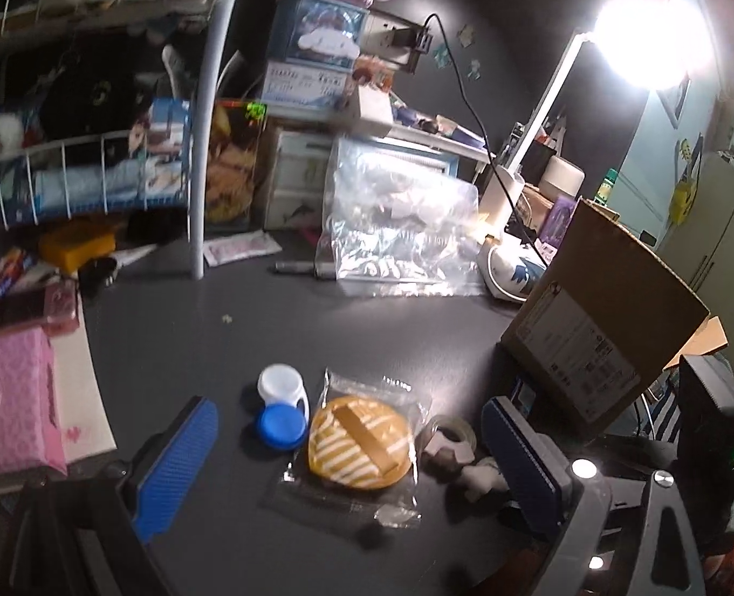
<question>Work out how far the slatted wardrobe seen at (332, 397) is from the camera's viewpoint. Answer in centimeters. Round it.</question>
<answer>Not visible</answer>
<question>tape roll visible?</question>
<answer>Yes</answer>
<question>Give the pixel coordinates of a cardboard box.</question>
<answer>(605, 328)</answer>
